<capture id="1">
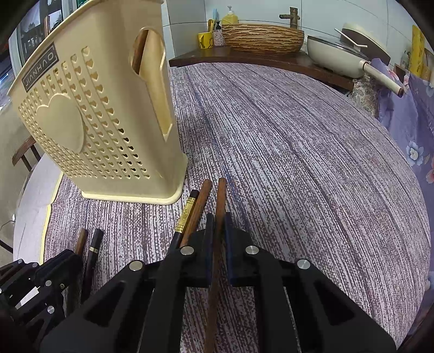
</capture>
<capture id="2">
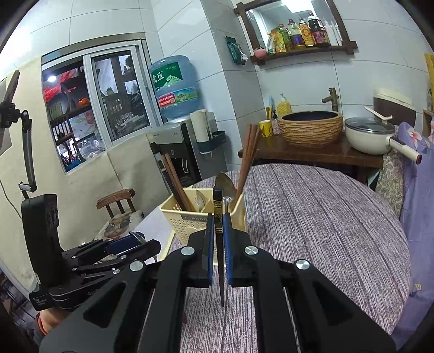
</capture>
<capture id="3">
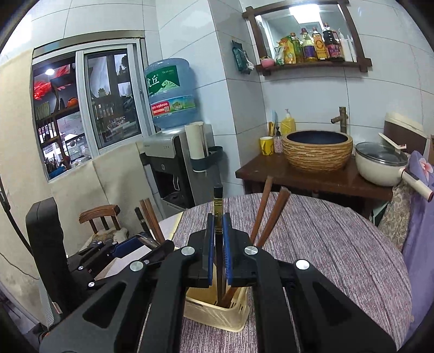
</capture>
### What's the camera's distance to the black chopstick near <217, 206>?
By my estimate, the black chopstick near <217, 206> is 0.128 m from the camera.

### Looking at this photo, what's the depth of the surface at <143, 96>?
The surface at <143, 96> has a depth from the camera of 0.927 m.

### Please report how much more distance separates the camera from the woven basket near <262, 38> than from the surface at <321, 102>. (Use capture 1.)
The depth gap between the surface at <321, 102> and the farther woven basket near <262, 38> is 0.197 m.

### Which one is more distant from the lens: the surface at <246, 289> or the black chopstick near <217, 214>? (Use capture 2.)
Of the two, the surface at <246, 289> and the black chopstick near <217, 214>, the farther is the surface at <246, 289>.

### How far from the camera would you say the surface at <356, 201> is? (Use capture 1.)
The distance between the lens and the surface at <356, 201> is 0.126 m.

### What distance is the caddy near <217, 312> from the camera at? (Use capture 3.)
The distance from the camera to the caddy near <217, 312> is 0.147 m.

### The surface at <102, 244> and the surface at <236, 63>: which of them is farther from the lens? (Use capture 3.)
From the camera's viewpoint, the farther of the surface at <102, 244> and the surface at <236, 63> is the surface at <236, 63>.

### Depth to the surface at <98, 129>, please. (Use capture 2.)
The range from the camera to the surface at <98, 129> is 0.817 m.

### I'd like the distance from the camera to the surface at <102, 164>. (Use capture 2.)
The surface at <102, 164> appears at a camera distance of 0.834 m.

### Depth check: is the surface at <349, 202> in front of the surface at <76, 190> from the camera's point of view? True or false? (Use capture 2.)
true

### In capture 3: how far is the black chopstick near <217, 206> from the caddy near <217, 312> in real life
Between the caddy near <217, 312> and the black chopstick near <217, 206>, the distance is 0.137 m.

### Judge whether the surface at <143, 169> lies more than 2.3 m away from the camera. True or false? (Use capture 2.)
false

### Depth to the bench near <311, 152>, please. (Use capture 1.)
The range from the camera to the bench near <311, 152> is 0.173 m.

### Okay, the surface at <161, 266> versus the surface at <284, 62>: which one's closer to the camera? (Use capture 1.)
Between the surface at <161, 266> and the surface at <284, 62>, the lens is nearest to the surface at <161, 266>.

